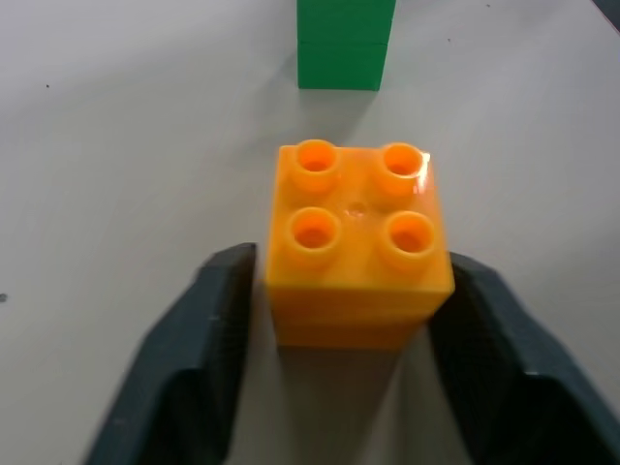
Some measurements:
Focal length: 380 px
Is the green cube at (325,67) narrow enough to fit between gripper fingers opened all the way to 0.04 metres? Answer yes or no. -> Yes.
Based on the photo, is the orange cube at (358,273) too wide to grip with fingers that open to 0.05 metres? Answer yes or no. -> No.
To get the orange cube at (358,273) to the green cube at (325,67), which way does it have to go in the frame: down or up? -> Up.
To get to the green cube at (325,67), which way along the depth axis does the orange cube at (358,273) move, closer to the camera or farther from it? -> Farther.
